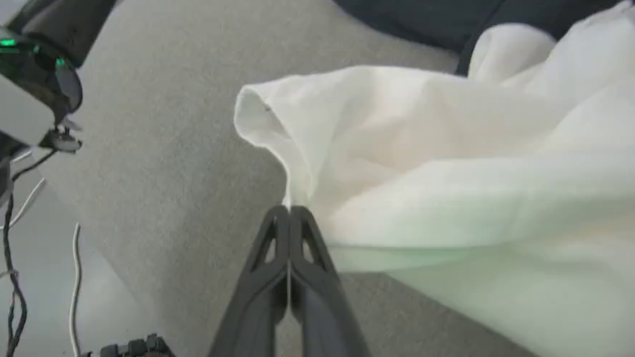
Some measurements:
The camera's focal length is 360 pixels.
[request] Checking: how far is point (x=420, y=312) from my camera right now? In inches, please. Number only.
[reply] 7.9
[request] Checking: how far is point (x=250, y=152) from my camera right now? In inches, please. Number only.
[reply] 10.5
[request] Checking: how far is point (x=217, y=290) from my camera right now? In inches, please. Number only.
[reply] 9.5
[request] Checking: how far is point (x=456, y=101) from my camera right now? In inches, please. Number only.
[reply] 6.5
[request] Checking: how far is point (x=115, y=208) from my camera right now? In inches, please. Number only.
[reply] 11.9
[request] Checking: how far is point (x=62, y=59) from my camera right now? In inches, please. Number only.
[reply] 8.0
